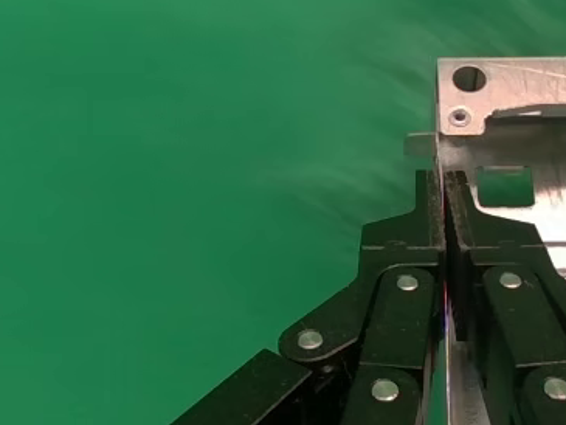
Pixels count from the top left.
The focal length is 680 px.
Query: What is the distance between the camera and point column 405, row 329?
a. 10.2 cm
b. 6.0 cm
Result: a
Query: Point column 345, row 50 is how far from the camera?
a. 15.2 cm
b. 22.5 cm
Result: b
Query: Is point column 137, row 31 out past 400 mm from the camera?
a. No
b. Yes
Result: a
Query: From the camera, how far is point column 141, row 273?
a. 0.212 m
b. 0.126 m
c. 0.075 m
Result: a
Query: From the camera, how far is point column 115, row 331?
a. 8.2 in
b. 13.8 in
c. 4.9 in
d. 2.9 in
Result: a
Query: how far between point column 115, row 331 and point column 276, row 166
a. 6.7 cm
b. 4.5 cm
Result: a
